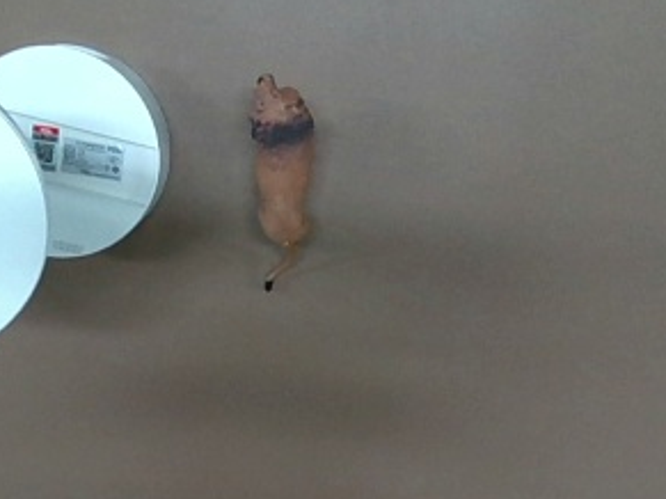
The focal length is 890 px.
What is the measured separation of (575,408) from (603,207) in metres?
0.129

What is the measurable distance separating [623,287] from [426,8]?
8.05 inches

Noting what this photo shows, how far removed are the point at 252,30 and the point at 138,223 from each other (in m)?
0.127

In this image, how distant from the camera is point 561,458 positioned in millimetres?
574

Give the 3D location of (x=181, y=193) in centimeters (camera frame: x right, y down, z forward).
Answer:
(-9.1, -3.3, 53.2)

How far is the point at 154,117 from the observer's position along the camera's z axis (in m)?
0.494

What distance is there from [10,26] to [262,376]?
0.255 meters

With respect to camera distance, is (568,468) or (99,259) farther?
(568,468)

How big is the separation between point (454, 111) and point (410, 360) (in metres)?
0.154

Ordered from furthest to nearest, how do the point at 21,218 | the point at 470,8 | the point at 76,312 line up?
1. the point at 76,312
2. the point at 470,8
3. the point at 21,218

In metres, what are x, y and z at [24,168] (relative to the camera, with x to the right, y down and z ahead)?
(-0.111, -0.029, 0.316)

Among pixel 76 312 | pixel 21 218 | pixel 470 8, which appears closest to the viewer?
pixel 21 218

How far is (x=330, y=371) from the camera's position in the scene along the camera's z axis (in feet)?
1.832

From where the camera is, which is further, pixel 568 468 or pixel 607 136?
pixel 568 468

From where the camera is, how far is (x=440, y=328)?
55.4 cm

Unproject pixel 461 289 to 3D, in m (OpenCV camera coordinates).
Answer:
(0.078, 0.025, 0.548)

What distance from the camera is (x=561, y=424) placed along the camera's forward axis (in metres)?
0.569

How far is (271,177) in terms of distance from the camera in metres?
0.507

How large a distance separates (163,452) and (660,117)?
1.200 feet

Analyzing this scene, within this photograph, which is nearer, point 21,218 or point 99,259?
point 21,218

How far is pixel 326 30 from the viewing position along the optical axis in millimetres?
514

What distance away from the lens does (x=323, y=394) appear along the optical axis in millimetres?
562

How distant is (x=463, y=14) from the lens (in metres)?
0.514
